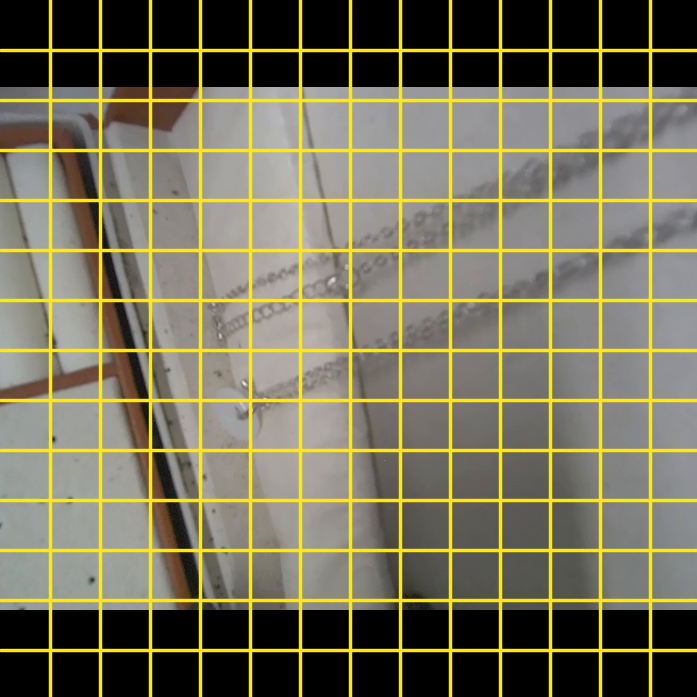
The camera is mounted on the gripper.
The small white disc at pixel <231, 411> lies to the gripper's left.
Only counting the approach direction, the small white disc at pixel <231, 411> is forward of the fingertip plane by 0.03 m.
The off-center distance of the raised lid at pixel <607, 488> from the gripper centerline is 0.05 m right.
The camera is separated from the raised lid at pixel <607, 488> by 0.06 m.
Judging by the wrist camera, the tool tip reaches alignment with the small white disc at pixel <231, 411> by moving up.
